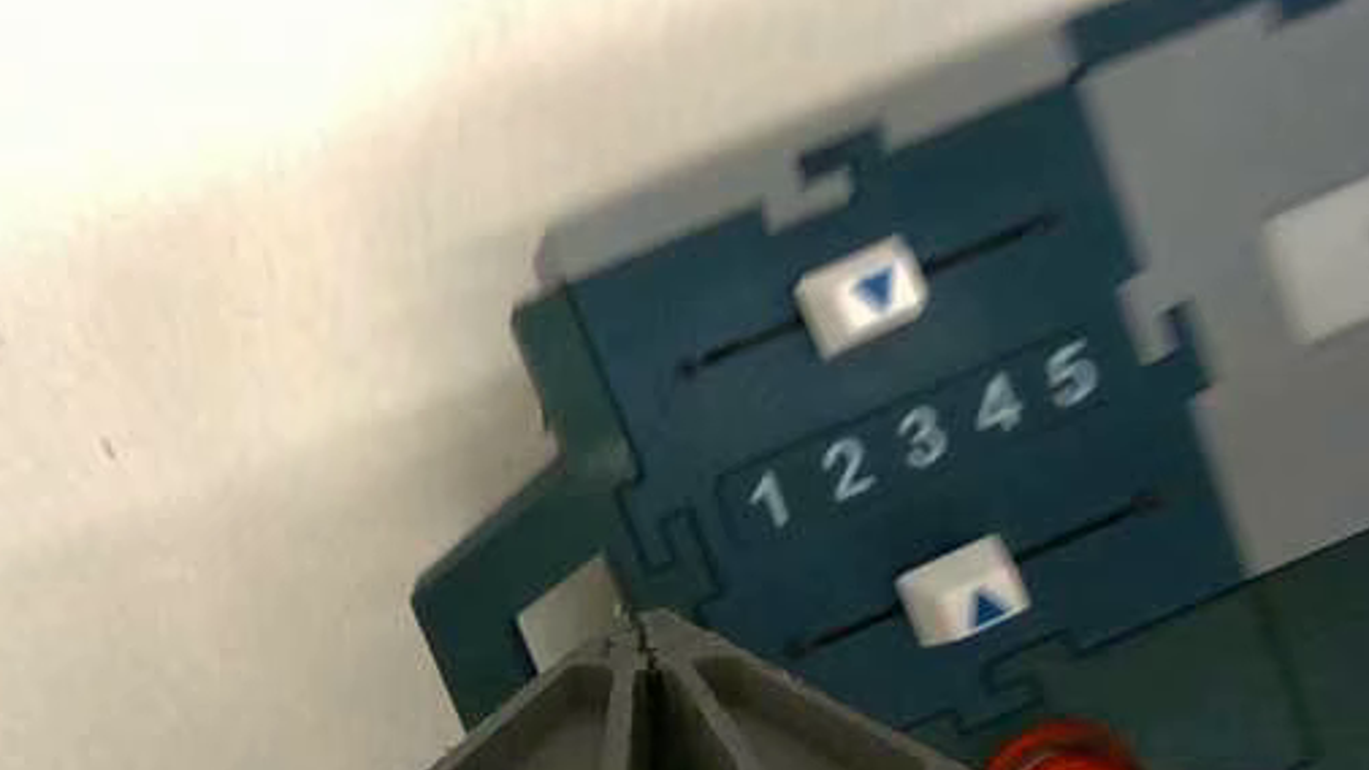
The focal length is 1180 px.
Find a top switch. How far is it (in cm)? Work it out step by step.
Location: (857, 291)
Edges: (807, 320), (921, 269)
Span in pixels = sqrt((921 - 807)^2 + (320 - 269)^2) = 125 px
True span ≈ 2.1 cm
Distance from the camera = focal length * true span / span in pixels = 1180 * 2.1 / 125 = 19.8 cm
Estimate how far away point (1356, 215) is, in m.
0.217
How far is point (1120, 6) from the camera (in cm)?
21.0
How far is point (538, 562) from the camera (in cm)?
21.2
